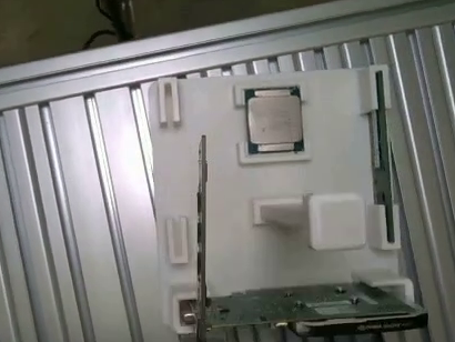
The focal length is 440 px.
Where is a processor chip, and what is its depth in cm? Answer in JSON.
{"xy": [275, 131], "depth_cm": 35.1}
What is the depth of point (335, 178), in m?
0.362
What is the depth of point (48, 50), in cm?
123.1
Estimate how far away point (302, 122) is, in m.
0.363
